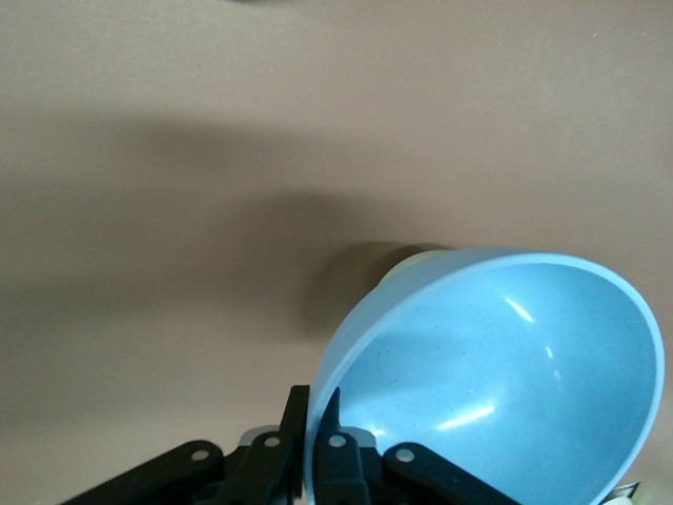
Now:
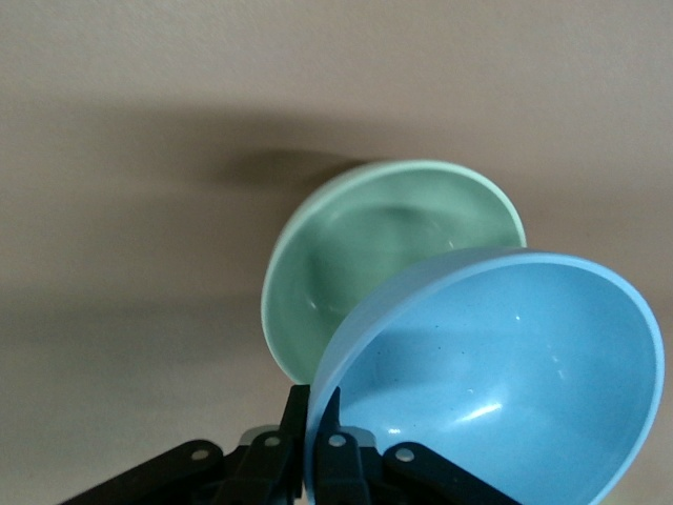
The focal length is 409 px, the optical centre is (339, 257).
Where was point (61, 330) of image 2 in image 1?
[241, 343]
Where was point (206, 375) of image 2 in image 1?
[313, 369]
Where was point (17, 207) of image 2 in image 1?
[235, 276]
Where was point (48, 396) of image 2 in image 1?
[225, 383]
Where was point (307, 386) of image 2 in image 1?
on the gripper
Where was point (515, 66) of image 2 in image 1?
[495, 189]
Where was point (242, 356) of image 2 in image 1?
hidden
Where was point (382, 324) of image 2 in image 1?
moved
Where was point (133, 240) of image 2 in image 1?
[288, 290]
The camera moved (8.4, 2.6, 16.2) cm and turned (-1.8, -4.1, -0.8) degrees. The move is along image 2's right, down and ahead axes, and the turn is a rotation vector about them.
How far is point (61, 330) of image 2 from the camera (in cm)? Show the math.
In image 1: (241, 343)
Lens distortion: small
Corrected for the turn = (241, 343) rotated by (1.8, 4.1, 0.8) degrees = (271, 327)
Disparity in x = 271 - 61 = 210 px
Pixels from centre = 271 - 339 = -68 px
Depth = (focal length * move right - pixels from centre * move ahead) / disparity = (409 * 8.4 - (-68) * 16.2) / 210 = (3435.6 - (-1101.6)) / 210 = 4537.2 / 210 = 21.6 cm
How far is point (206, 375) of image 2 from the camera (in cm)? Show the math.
In image 1: (313, 369)
Lens distortion: small
Corrected for the turn = (313, 369) rotated by (1.8, 4.1, 0.8) degrees = (341, 355)
Disparity in x = 341 - 206 = 135 px
Pixels from centre = 341 - 339 = 2 px
Depth = (focal length * move right - pixels from centre * move ahead) / disparity = (409 * 8.4 - 2 * 16.2) / 135 = (3435.6 - 32.4) / 135 = 3403.2 / 135 = 25.2 cm
